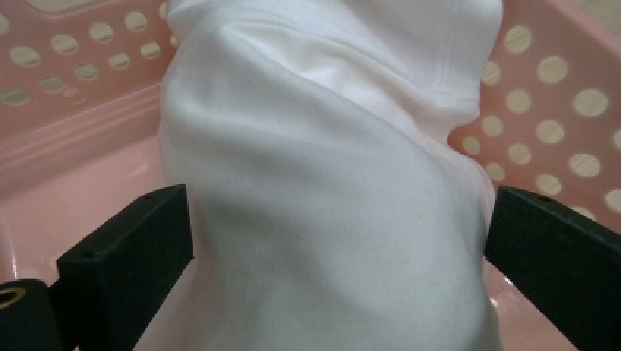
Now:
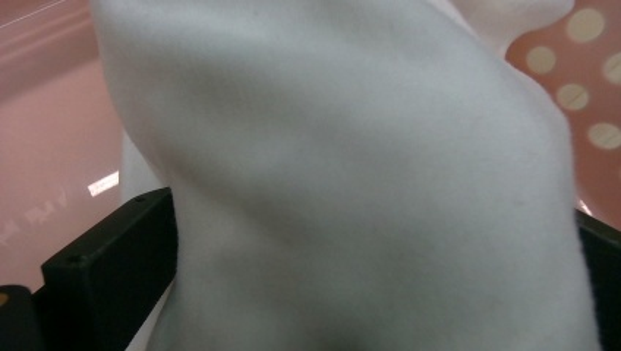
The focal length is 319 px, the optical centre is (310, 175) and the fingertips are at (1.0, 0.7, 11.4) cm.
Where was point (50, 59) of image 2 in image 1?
[109, 138]
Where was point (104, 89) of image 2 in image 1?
[147, 161]
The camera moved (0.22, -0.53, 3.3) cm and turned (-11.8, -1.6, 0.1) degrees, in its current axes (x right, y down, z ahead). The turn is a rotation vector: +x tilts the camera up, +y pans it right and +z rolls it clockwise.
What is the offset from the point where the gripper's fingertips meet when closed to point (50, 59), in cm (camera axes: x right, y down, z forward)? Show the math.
Same point in image 1: (109, 138)
Lens distortion: small
Corrected for the turn = (109, 138) rotated by (11.8, 1.6, -0.1) degrees = (112, 70)
Parallax in x = 112 - 50 = 62 px
Pixels from centre = 112 - 310 = -198 px
Depth = (focal length · move right - pixels from centre · move ahead) / parallax = (319 · 0.22 - (-198) · 3.3) / 62 = (70.18 - (-653.4)) / 62 = 723.58 / 62 = 11.7 cm
Right of the camera ≈ -9.7 cm
Down from the camera ≈ -4.3 cm
From the fingertips = (right, down, depth) - fingertips = (-9.7, -4.3, 11.7) - (1.0, 0.7, 11.4) = (-10.7, -5.0, 0.3) cm
Between the fingers? no
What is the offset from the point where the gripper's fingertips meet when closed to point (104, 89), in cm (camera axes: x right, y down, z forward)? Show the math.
Same point in image 1: (147, 161)
Lens distortion: small
Corrected for the turn = (147, 161) rotated by (11.8, 1.6, -0.1) degrees = (153, 95)
Parallax in x = 153 - 104 = 49 px
Pixels from centre = 153 - 310 = -157 px
Depth = (focal length · move right - pixels from centre · move ahead) / parallax = (319 · 0.22 - (-157) · 3.3) / 49 = (70.18 - (-518.1)) / 49 = 588.28 / 49 = 12.0 cm
Right of the camera = (x - centre x) · depth / focal length = (104 - 310) · 12.0 / 319 = -7.7 cm
Down from the camera = (y - centre y) · depth / focal length = (89 - 175) · 12.0 / 319 = -3.2 cm
From the fingertips = (right, down, depth) - fingertips = (-7.7, -3.2, 12.0) - (1.0, 0.7, 11.4) = (-8.7, -3.9, 0.6) cm
Between the fingers? no
